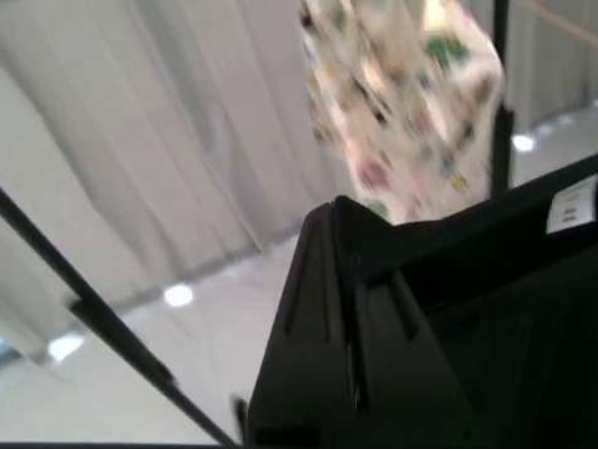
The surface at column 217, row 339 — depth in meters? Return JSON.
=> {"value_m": 1.40}
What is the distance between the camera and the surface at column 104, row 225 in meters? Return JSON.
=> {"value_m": 1.39}
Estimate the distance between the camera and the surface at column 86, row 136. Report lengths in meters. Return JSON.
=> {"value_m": 1.25}
